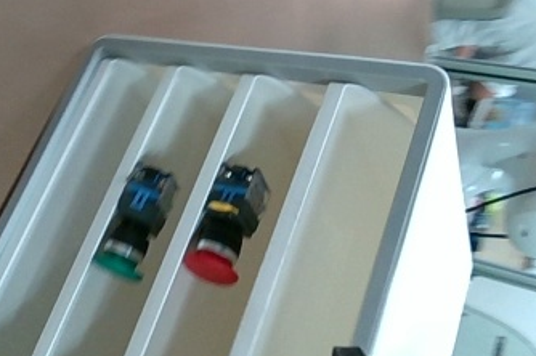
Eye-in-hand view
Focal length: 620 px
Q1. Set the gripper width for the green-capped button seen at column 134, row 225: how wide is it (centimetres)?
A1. About 3.3 centimetres

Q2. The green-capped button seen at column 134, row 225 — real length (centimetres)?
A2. About 7.6 centimetres

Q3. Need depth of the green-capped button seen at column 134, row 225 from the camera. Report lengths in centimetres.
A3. About 43.4 centimetres

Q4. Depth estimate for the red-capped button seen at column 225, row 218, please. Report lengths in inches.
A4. About 16.3 inches

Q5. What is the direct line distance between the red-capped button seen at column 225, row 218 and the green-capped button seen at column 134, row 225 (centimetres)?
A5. About 6.7 centimetres

